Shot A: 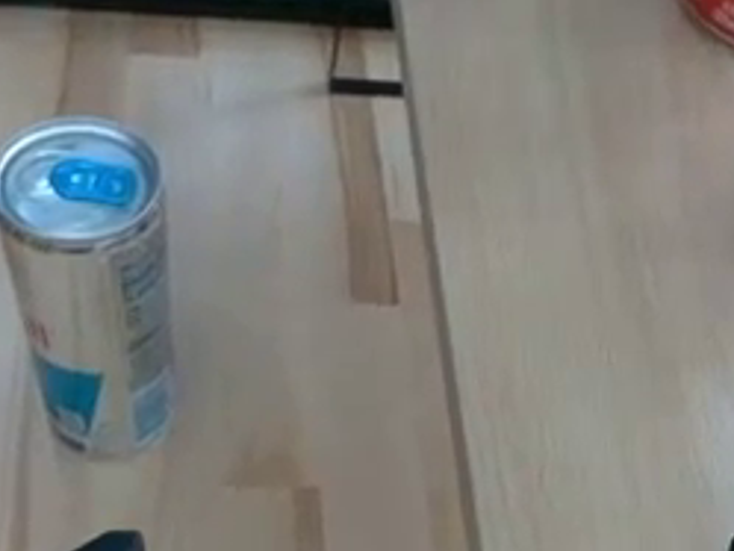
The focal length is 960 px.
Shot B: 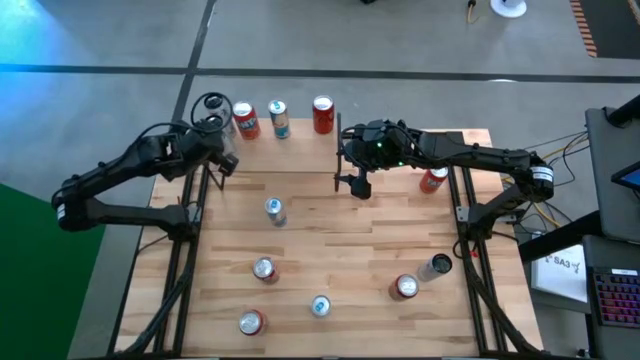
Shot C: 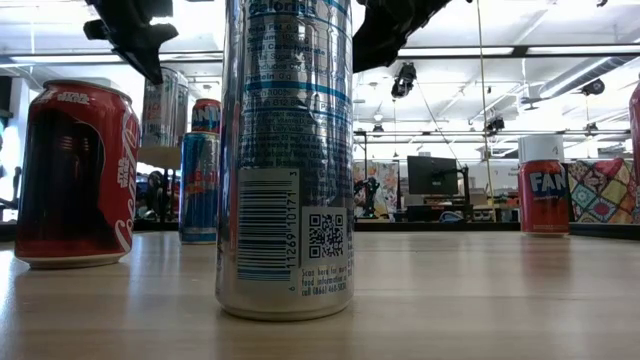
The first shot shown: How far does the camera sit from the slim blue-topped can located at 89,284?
299 mm
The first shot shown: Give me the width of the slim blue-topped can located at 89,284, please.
49 mm
